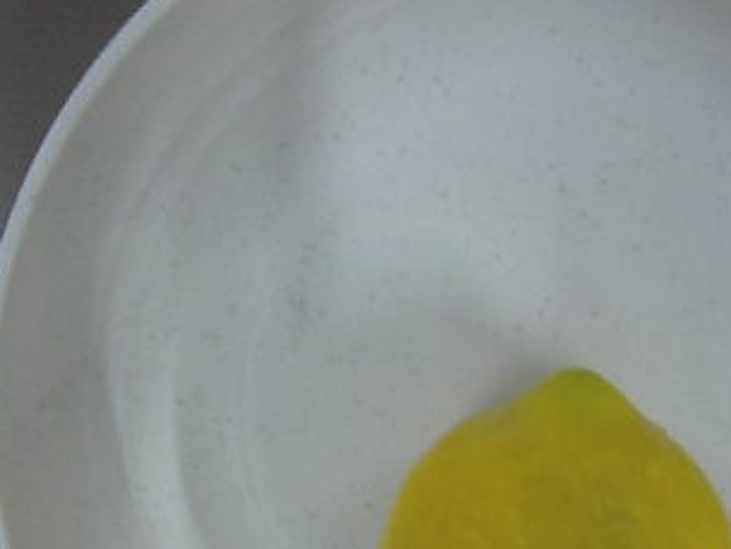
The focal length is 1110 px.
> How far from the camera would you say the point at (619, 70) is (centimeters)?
Roughly 19.5 centimeters.
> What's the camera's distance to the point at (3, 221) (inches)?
Roughly 8.1 inches.
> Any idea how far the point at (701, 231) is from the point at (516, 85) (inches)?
Roughly 1.7 inches.
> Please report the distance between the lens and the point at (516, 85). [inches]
Roughly 7.7 inches.
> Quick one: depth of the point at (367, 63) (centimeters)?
Roughly 19.5 centimeters.
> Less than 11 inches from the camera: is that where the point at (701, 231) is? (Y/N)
Y.
